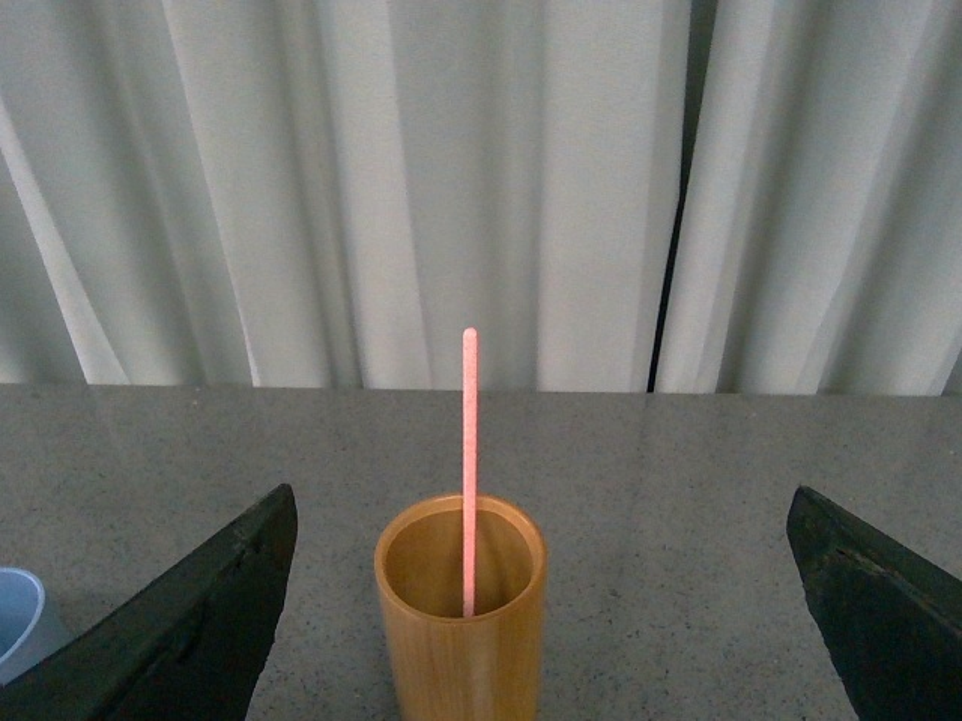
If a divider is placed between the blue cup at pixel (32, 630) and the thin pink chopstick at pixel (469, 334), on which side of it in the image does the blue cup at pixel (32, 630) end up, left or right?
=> Left
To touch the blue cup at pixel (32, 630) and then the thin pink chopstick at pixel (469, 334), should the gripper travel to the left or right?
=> Right
